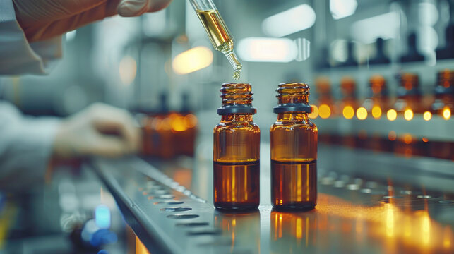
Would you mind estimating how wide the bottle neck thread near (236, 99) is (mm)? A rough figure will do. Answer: 16 millimetres.
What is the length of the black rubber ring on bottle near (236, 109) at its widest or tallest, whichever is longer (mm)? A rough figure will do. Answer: 20 millimetres.
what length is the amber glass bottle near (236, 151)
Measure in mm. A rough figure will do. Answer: 67 millimetres.
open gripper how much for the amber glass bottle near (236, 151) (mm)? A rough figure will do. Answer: 24 millimetres.
